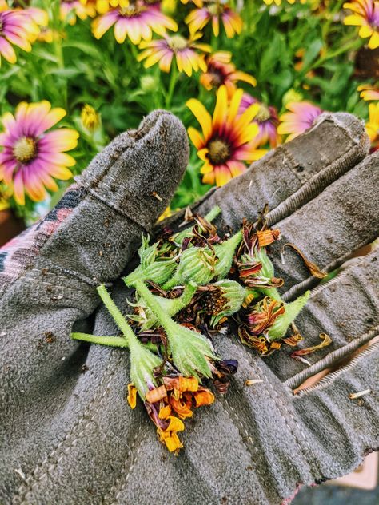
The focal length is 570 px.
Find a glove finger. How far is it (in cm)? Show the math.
Position in the image: (290, 172)
Edge pixels: (170, 224), (364, 130)
Size in the image = sqrt((364 - 170)^2 + (224 - 130)^2) = 216 px
Actual size: about 9.9 cm
Distance = focal length * actual size / size in the image = 570 * 9.9 / 216 = 26.1 cm
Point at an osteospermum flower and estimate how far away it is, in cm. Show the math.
Position in the image: (224, 137)
Edge pixels: (221, 185), (225, 86)
Size in the image = sqrt((225 - 221)^2 + (185 - 86)^2) = 99 px
Actual size: about 4.9 cm
Distance = focal length * actual size / size in the image = 570 * 4.9 / 99 = 28.2 cm
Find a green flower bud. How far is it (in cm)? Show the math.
Position in the image: (181, 340)
Edge pixels: (137, 282), (209, 376)
Size in the image = sqrt((209 - 137)^2 + (376 - 282)^2) = 118 px
Actual size: about 4.4 cm
Distance = focal length * actual size / size in the image = 570 * 4.4 / 118 = 21.3 cm
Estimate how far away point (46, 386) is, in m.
0.23
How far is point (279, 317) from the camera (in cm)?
23.7
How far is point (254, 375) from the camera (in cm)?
23.8
